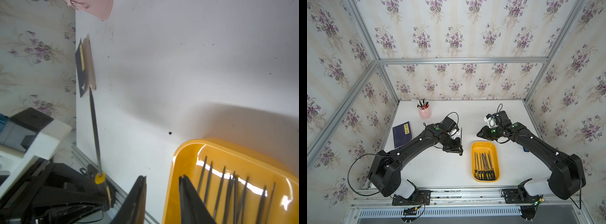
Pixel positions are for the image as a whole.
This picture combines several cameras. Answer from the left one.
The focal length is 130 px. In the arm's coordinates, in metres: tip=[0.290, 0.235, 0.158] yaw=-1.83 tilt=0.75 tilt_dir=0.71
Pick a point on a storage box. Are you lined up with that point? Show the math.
Storage box: pixel (171, 194)
Where the gripper would land if lowered straight down: (215, 137)
Gap right in the picture ≈ -0.053 m
Gap up in the picture ≈ -0.088 m
Picture right, in the arm's axes = (cos(yaw), sin(yaw)) = (cos(-1.83), sin(-1.83)) = (-0.256, -0.967)
Picture up, in the arm's axes = (-sin(yaw), cos(yaw)) = (0.967, -0.256)
Move = gap right × picture right + gap up × picture up = -0.053 × (-0.256, -0.967) + (-0.088) × (0.967, -0.256) = (-0.072, 0.074) m
New position = tip + move = (0.290, 0.235) + (-0.072, 0.074) = (0.218, 0.309) m
Distance to move = √((-0.072)² + 0.074²) = 0.103 m
Lined up (within 0.02 m)? 0.103 ≥ 0.02, so no
